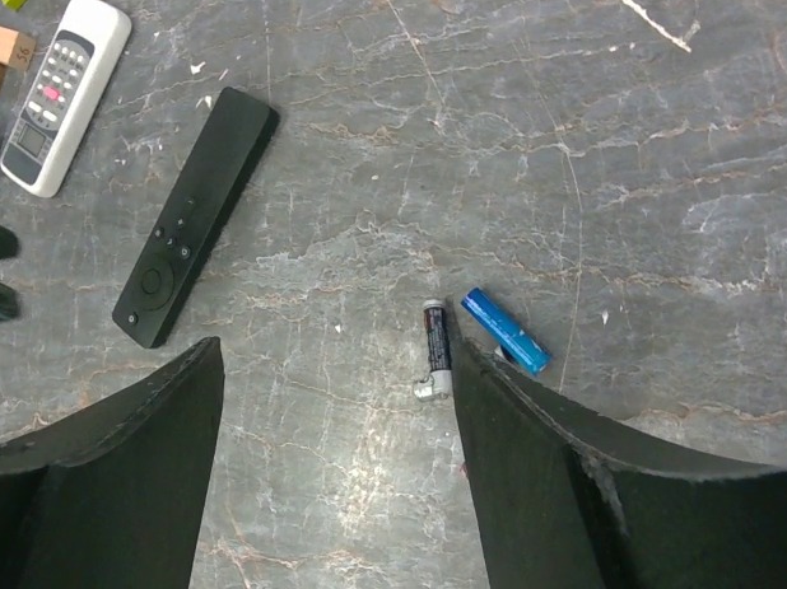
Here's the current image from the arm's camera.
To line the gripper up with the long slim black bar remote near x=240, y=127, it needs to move 5.4 cm left.
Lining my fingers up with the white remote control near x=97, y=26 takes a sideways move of 15.7 cm left.
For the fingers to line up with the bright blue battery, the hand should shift 6.5 cm right.
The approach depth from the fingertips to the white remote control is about 27.0 cm.
